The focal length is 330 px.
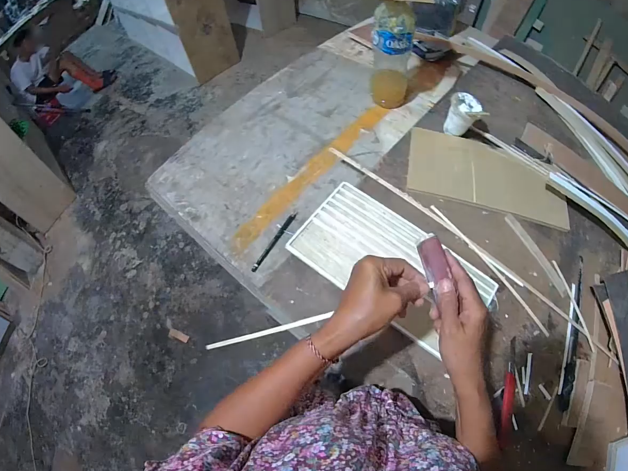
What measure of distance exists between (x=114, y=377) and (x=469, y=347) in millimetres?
1744

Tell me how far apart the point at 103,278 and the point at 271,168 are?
4.907 feet

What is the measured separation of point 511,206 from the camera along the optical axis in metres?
0.570

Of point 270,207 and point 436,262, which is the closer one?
point 436,262

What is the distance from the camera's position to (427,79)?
2.768 ft

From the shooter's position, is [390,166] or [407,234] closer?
[407,234]

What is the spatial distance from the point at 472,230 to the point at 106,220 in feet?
6.758

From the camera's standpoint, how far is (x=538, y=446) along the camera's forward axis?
1.213 ft

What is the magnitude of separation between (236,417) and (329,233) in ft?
1.118

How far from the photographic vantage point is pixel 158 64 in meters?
2.778

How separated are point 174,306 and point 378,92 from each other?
1330 millimetres

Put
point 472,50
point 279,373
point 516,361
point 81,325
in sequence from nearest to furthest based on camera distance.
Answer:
point 279,373 < point 516,361 < point 472,50 < point 81,325

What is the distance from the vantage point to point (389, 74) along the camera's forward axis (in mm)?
707

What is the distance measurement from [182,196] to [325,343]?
0.547 m

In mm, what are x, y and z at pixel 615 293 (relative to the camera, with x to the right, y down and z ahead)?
(595, 97, 431)

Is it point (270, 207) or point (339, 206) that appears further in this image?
point (270, 207)

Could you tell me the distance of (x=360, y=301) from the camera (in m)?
0.303

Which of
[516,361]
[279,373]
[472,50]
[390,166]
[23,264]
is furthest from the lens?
[23,264]

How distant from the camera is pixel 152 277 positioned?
5.179ft

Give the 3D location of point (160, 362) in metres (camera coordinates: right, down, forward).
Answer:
(-0.749, 0.599, 1.372)

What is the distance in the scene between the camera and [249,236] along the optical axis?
2.103 ft

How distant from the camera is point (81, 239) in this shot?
1.769 m

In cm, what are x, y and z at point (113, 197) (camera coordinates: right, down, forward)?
(-133.7, -27.8, 188.3)
